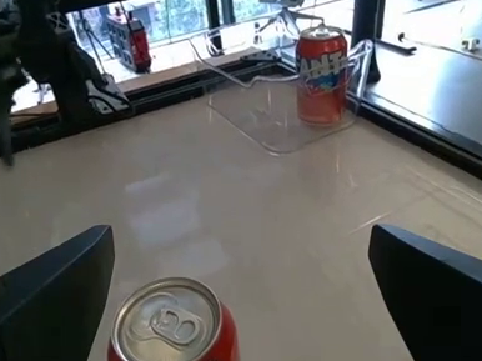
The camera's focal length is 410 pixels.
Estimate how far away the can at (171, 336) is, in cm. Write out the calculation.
Actual size ≈ 6.1 cm
Endpoints: (110, 336), (236, 336)
Apparent size = 236 - 110 = 126 px
Depth = focal length * actual size / apparent size = 410 * 6.1 / 126 = 19.8 cm
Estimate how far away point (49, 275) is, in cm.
7.5
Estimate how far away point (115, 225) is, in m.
0.457
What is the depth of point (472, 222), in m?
0.390
